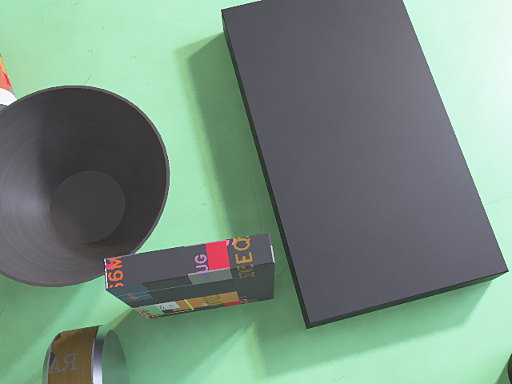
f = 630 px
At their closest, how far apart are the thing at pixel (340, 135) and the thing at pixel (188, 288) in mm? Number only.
16

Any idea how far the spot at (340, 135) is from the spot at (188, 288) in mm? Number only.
170

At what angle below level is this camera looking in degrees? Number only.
72

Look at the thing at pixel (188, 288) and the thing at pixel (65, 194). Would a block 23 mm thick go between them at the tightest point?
no

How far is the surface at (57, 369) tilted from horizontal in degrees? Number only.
23

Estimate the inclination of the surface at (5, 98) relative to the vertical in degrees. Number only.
25

